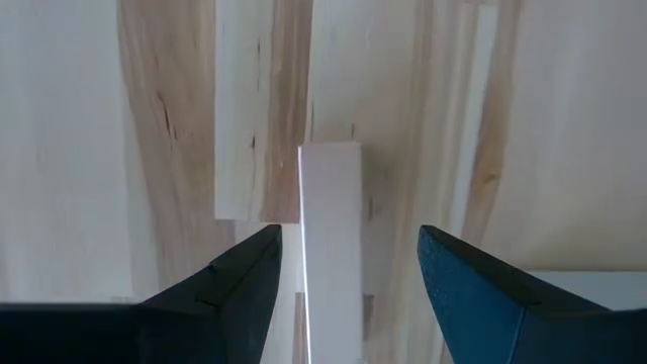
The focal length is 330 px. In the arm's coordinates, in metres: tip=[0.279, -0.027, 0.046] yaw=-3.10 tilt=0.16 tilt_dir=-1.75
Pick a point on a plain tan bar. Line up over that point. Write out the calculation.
Plain tan bar: pixel (332, 244)
Where the gripper would land: (341, 199)
Offset right in the image ≈ -0.005 m
Offset up in the image ≈ -0.025 m
Image right, in the arm's axes = (cos(yaw), sin(yaw)) = (cos(-3.10), sin(-3.10)) = (-0.999, -0.042)
Image up, in the arm's axes = (-sin(yaw), cos(yaw)) = (0.042, -0.999)
Move = offset right × image right + offset up × image up = -0.005 × (-0.999, -0.042) + (-0.025) × (0.042, -0.999) = (0.004, 0.025) m
Target = tip + move = (0.279, -0.027) + (0.004, 0.025) = (0.283, -0.002) m
Distance to move = √(0.004² + 0.025²) = 0.025 m
Lined up to begin with (within 0.02 m)? 0.025 ≥ 0.02, so no
